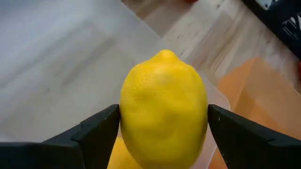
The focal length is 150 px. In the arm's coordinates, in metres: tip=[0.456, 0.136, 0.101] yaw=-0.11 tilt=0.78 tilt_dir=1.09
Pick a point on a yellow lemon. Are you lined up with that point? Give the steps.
Yellow lemon: at (163, 108)
Spot straight below the gripper: (165, 112)
Offset right in the picture ≈ -0.010 m
Offset up in the picture ≈ -0.002 m
Picture right, in the arm's axes = (cos(yaw), sin(yaw)) = (cos(-0.11), sin(-0.11)) = (0.994, -0.110)
Picture up, in the arm's axes = (-sin(yaw), cos(yaw)) = (0.110, 0.994)
Move = offset right × picture right + offset up × picture up = -0.010 × (0.994, -0.110) + (-0.002) × (0.110, 0.994) = (-0.010, -0.001) m
Goal = tip + move = (0.456, 0.136) + (-0.010, -0.001) = (0.446, 0.135) m
Distance to move = √((-0.010)² + (-0.001)²) = 0.010 m
Lined up (within 0.02 m)? 0.010 < 0.02, so yes
